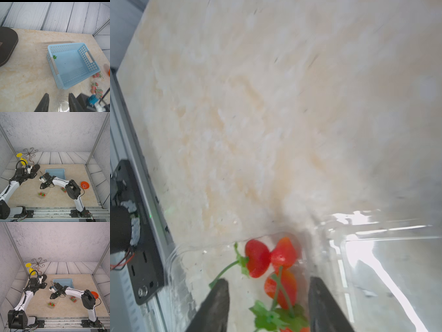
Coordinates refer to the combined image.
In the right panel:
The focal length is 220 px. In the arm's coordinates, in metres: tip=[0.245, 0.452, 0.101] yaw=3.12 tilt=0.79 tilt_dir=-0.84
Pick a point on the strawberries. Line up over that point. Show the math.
Strawberries: at (265, 260)
Spot straight below the gripper: (335, 236)
Error right in the image ≈ -0.048 m
Error up in the image ≈ -0.020 m
Image right, in the arm's axes = (cos(yaw), sin(yaw)) = (cos(3.12), sin(3.12)) = (-1.000, 0.022)
Image up, in the arm's axes = (-sin(yaw), cos(yaw)) = (-0.022, -1.000)
Move = error right × image right + error up × image up = -0.048 × (-1.000, 0.022) + (-0.020) × (-0.022, -1.000) = (0.048, 0.019) m
Target = tip + move = (0.245, 0.452) + (0.048, 0.019) = (0.293, 0.471) m
Distance to move = √(0.048² + 0.019²) = 0.052 m
Lined up to begin with (within 0.02 m)? 0.052 ≥ 0.02, so no
